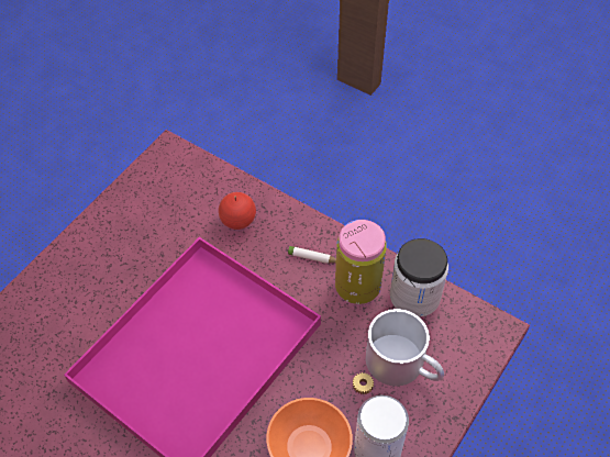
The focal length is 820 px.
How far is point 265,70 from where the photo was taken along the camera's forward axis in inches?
106.82

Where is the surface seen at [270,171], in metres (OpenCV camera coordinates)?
(-0.102, -0.170, 2.467)

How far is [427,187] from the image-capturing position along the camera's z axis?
243.0 cm

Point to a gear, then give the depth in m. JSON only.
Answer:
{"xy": [363, 379], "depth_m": 1.235}

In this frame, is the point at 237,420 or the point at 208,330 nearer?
the point at 237,420

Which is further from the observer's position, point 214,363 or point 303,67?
point 303,67

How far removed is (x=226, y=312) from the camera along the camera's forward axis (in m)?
1.305

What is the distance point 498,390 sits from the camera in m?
2.065

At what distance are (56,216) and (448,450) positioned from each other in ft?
5.095

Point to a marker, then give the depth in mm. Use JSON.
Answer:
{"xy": [311, 255], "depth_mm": 1355}

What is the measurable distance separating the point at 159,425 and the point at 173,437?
0.091 feet

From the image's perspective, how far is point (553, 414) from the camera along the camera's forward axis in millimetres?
2030

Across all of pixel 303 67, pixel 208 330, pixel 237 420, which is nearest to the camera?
pixel 237 420

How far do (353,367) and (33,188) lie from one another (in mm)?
1516

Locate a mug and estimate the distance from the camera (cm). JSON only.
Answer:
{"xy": [399, 344], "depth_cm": 127.2}

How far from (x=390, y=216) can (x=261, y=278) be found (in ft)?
3.633

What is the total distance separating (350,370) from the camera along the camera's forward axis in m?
1.251

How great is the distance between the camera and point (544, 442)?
6.530 feet

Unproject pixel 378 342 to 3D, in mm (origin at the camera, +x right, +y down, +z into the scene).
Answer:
(112, 174, 1274)

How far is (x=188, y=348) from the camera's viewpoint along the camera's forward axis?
1269 mm

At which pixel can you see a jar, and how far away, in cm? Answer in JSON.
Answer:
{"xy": [419, 277], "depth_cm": 121.3}
